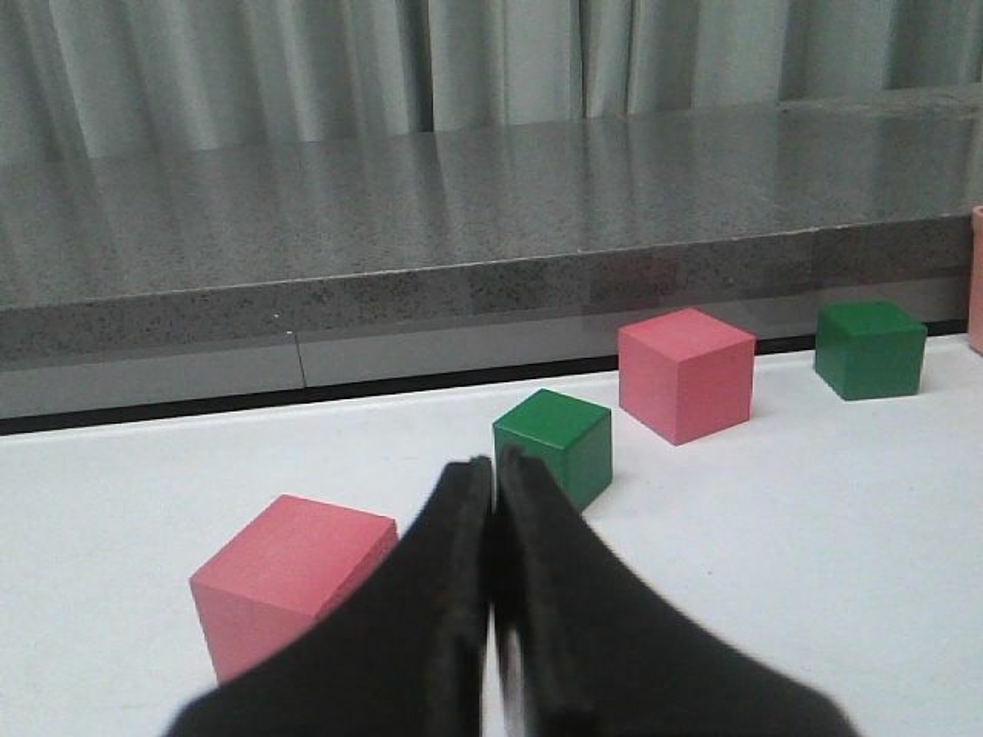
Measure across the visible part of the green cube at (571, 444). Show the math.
Physical size ≈ 6.6 cm
Edges: (515, 408), (612, 471)
Size in pixels = √((612 − 515)² + (471 − 408)²) = 116 px
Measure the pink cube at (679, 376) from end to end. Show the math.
Physical size ≈ 8.2 cm
Edges: (619, 376), (751, 376)
Size in pixels = 751 − 619 = 132 px
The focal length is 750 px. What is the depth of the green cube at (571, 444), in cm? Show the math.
Distance from the camera = focal length × physical size ÷ size in pixels = 750 × 6.6 ÷ 116 = 42.7 cm
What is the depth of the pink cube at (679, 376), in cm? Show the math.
Distance from the camera = focal length × physical size ÷ size in pixels = 750 × 8.2 ÷ 132 = 46.6 cm
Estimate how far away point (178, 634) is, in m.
0.359
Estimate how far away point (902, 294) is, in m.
0.561
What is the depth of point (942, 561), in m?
0.360
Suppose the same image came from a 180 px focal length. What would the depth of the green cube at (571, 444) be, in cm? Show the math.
Distance from the camera = focal length × physical size ÷ size in pixels = 180 × 6.6 ÷ 116 = 10.2 cm
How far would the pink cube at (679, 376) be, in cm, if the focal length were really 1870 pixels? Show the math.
Distance from the camera = focal length × physical size ÷ size in pixels = 1870 × 8.2 ÷ 132 = 116.2 cm
